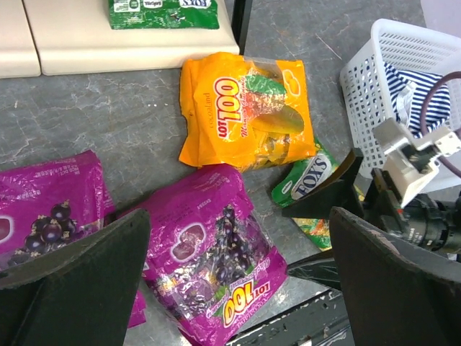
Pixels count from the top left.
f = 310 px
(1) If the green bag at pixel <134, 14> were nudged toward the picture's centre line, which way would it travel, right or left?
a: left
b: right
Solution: b: right
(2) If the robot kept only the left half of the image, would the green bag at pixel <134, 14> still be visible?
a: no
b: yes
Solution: b: yes
